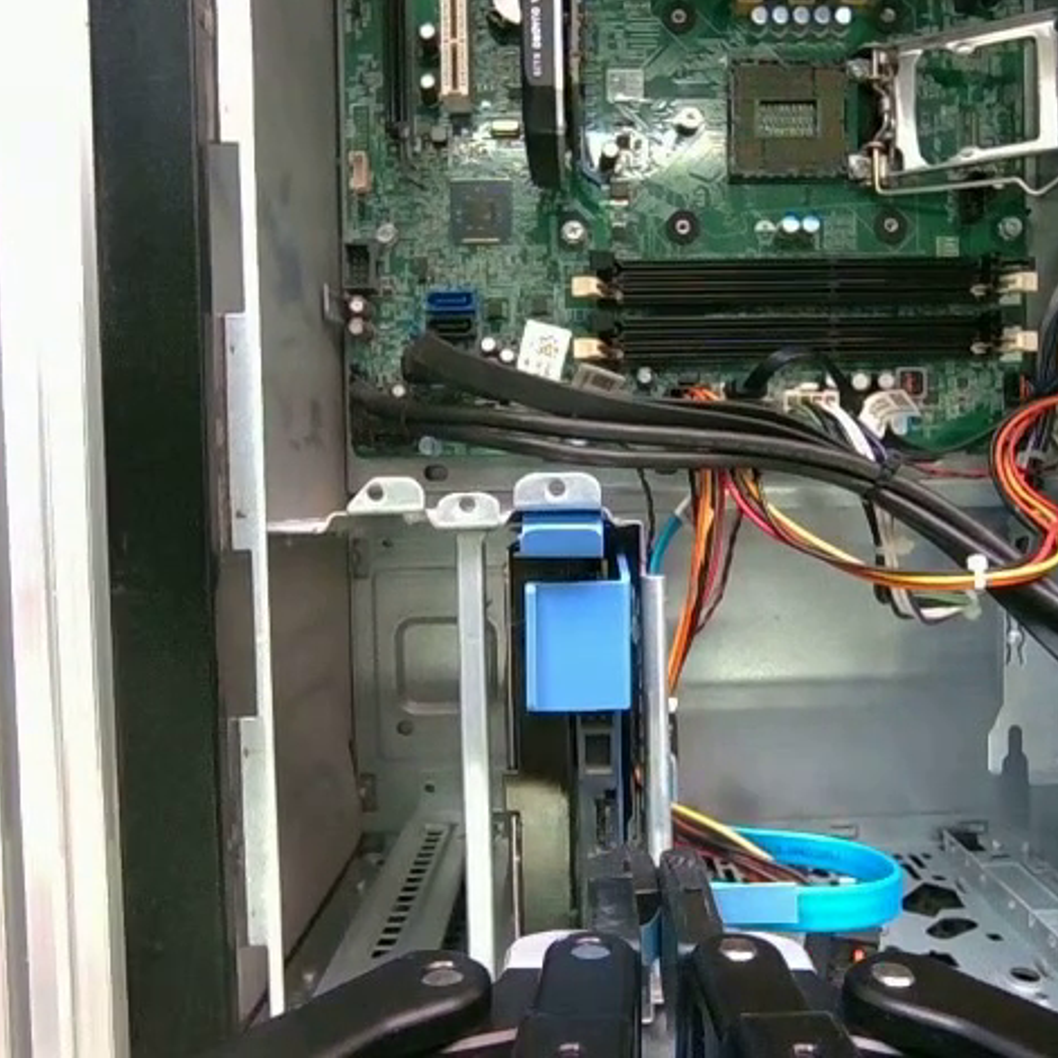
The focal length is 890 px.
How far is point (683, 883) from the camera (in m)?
0.144
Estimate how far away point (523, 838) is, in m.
0.186
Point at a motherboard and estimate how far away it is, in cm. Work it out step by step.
Location: (608, 185)
Edges: (345, 212), (1027, 212)
Size in pixels = 1027 - 345 = 682 px
Real size ≈ 24.5 cm
Distance = focal length × real size / size in pixels = 890 × 24.5 / 682 = 32.0 cm
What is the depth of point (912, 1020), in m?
0.099
